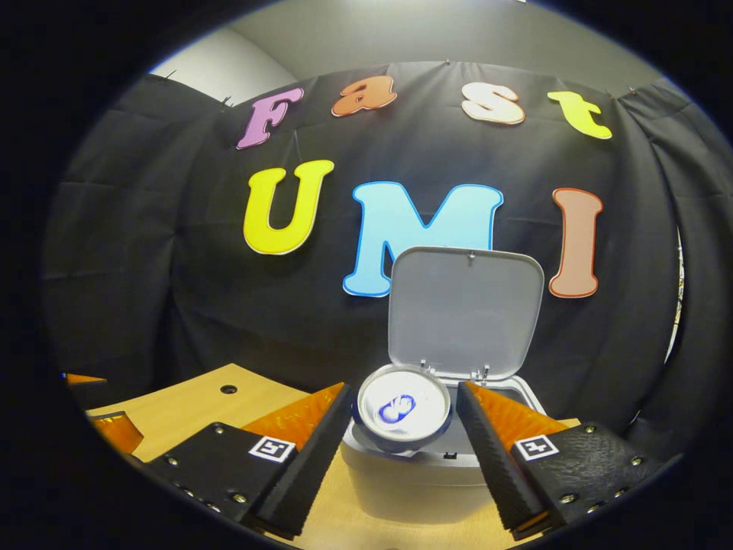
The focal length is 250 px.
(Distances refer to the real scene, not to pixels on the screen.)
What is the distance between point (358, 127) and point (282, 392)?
84.9cm

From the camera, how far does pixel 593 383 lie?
36.5 centimetres

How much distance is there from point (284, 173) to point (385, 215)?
1.195ft

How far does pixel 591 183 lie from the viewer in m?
0.369

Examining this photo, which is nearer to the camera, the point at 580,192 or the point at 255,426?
the point at 255,426

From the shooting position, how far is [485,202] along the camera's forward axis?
1.502 ft

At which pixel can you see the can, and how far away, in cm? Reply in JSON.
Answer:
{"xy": [404, 409], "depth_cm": 11.1}

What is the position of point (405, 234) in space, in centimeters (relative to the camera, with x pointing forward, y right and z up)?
(50.9, 8.1, 9.8)

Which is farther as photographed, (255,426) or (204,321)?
(204,321)

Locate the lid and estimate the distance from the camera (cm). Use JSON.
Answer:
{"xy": [466, 305], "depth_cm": 26.7}

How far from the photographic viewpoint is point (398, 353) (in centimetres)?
30.8

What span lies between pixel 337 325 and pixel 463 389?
47.1 centimetres

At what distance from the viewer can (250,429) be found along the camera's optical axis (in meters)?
0.081

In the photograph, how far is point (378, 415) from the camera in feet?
0.365

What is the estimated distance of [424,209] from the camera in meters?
0.506

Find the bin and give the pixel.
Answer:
(409, 481)

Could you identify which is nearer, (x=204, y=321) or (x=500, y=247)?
(x=500, y=247)

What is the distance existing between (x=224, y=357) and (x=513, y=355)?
880 mm

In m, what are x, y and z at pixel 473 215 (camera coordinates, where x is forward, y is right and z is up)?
(0.465, 0.223, 0.147)

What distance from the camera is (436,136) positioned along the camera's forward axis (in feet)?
1.655
